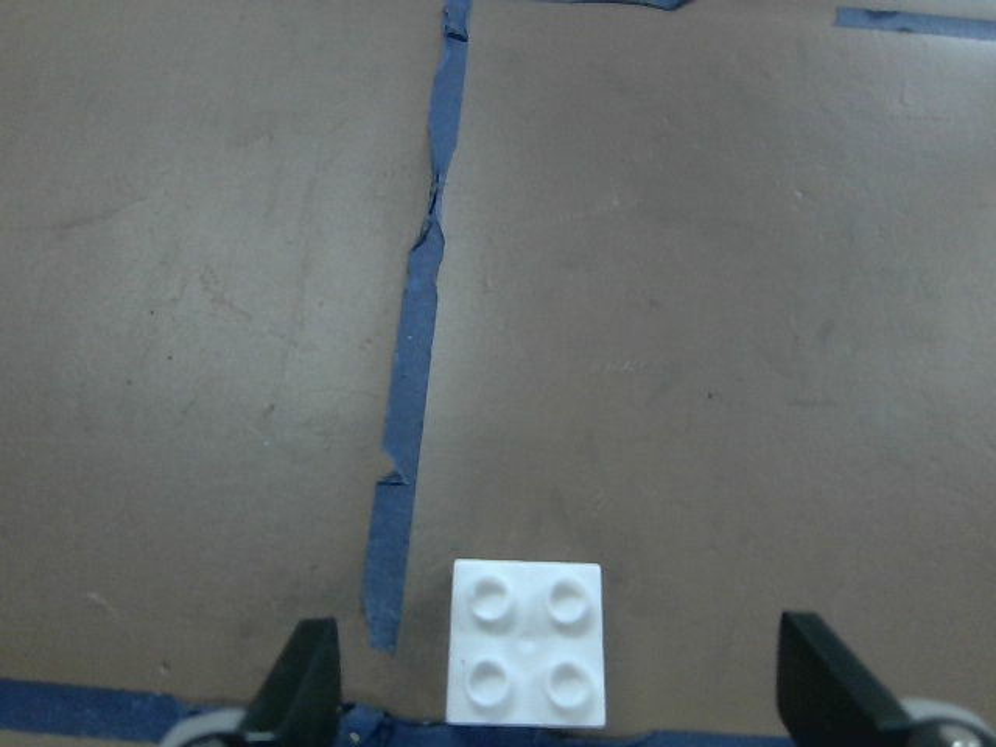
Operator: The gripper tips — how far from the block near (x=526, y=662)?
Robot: That's about 1.5 cm.
